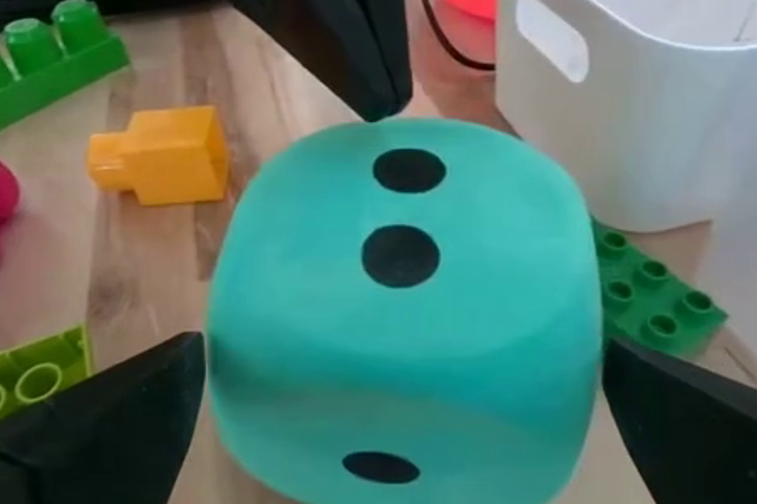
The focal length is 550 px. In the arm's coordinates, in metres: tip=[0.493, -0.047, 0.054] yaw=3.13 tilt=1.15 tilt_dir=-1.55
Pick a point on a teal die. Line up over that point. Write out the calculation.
Teal die: at (406, 320)
Going straight down, the gripper lands at: (408, 357)
Gap right in the picture ≈ -0.001 m
Gap up in the picture ≈ -0.001 m
Picture right, in the arm's axes = (cos(yaw), sin(yaw)) = (cos(3.13), sin(3.13)) = (-1.000, 0.012)
Picture up, in the arm's axes = (-sin(yaw), cos(yaw)) = (-0.012, -1.000)
Move = gap right × picture right + gap up × picture up = -0.001 × (-1.000, 0.012) + (-0.001) × (-0.012, -1.000) = (0.001, 0.001) m
New position = tip + move = (0.493, -0.047) + (0.001, 0.001) = (0.494, -0.046) m
Length of the move = √(0.001² + 0.001²) = 0.001 m
Lined up before moving (within 0.02 m)? 0.001 < 0.02, so yes
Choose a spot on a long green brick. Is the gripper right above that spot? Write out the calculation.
Long green brick: at (662, 313)
Going straight down, the gripper lands at: (408, 357)
Gap right in the picture ≈ 0.079 m
Gap up in the picture ≈ 0.042 m
Picture right, in the arm's axes = (cos(yaw), sin(yaw)) = (cos(3.13), sin(3.13)) = (-1.000, 0.012)
Picture up, in the arm's axes = (-sin(yaw), cos(yaw)) = (-0.012, -1.000)
Move = gap right × picture right + gap up × picture up = 0.079 × (-1.000, 0.012) + 0.042 × (-0.012, -1.000) = (-0.080, -0.041) m
New position = tip + move = (0.493, -0.047) + (-0.080, -0.041) = (0.413, -0.088) m
Length of the move = √((-0.080)² + (-0.041)²) = 0.090 m
Lined up (within 0.02 m)? 0.090 ≥ 0.02, so no
